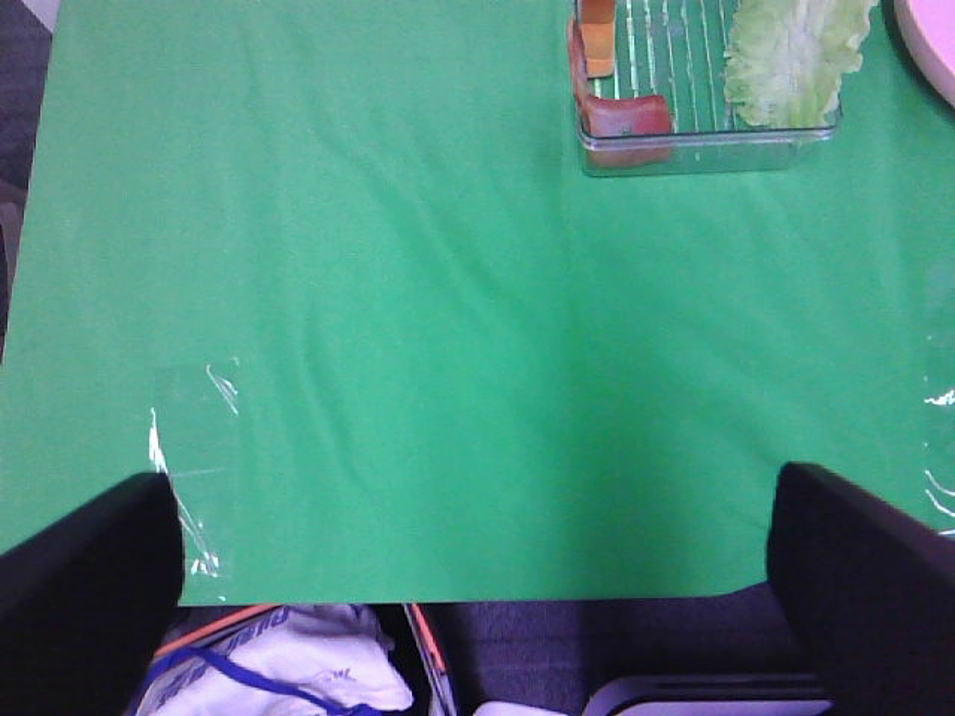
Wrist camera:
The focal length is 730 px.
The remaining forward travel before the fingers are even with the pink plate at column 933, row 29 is 33.9 centimetres.
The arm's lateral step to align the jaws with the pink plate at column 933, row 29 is 26.0 centimetres to the right.
